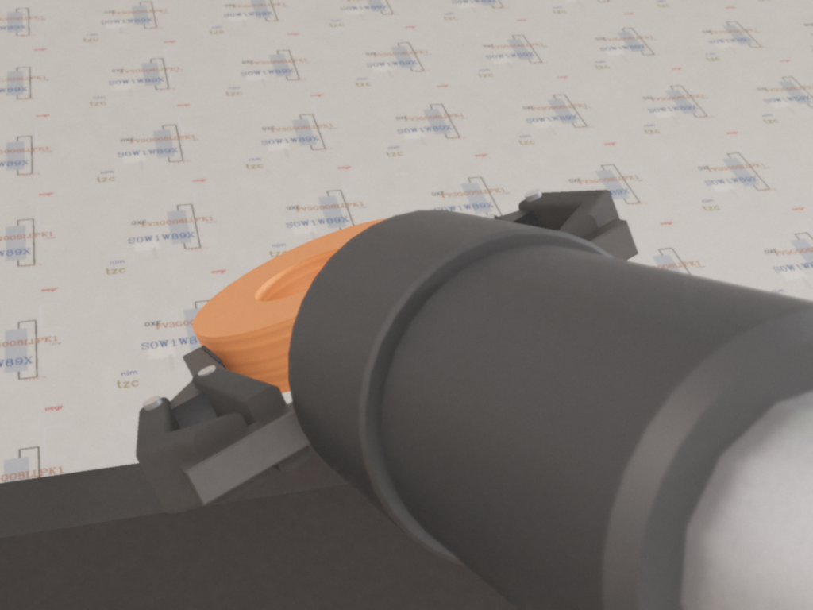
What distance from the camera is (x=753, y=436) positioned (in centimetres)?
13.7

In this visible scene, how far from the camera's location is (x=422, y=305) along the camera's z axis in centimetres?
20.7

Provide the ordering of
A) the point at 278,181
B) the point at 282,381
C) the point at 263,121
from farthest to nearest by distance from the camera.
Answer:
the point at 263,121, the point at 278,181, the point at 282,381

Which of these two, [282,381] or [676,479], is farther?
[282,381]

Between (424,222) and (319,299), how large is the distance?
0.027m

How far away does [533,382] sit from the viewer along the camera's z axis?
6.36 inches

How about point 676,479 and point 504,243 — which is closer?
point 676,479

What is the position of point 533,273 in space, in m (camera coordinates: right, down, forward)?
(0.021, -0.005, 0.189)

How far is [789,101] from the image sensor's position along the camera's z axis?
2527mm

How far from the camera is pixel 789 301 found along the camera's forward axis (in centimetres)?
15.0

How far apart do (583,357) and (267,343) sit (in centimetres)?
15.4

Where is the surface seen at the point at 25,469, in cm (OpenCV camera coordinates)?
(-52.7, 22.8, 158.9)

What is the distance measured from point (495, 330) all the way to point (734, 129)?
2.368 metres

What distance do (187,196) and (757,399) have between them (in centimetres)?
203.0

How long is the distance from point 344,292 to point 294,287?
118 millimetres

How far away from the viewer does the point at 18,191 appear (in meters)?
2.088

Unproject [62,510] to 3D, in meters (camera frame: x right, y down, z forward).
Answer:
(-0.096, 0.057, 0.321)

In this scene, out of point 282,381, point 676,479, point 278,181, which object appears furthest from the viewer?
point 278,181

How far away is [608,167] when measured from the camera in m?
2.273

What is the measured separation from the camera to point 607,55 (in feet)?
8.655

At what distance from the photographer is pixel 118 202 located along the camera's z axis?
2.082 meters

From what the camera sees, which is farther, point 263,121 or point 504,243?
point 263,121

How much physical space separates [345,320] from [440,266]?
2.4 cm
